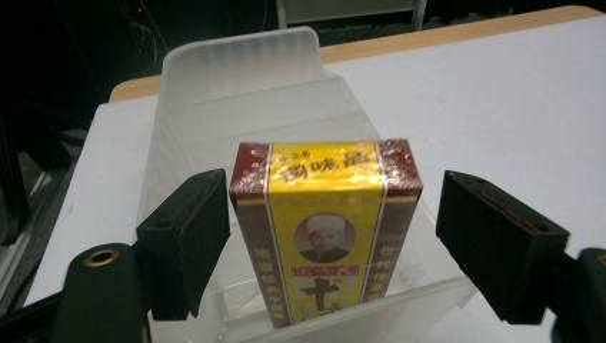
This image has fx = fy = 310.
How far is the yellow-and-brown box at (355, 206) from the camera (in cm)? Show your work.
True span ≈ 5.4 cm
Endpoints: (246, 240), (421, 186)
Span in pixels = √((421 - 246)² + (240 - 186)²) = 183 px
Depth = focal length · true span / span in pixels = 310 · 5.4 / 183 = 9.1 cm
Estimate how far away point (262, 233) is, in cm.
10.7
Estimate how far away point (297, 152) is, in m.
0.102
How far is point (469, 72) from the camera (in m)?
0.374
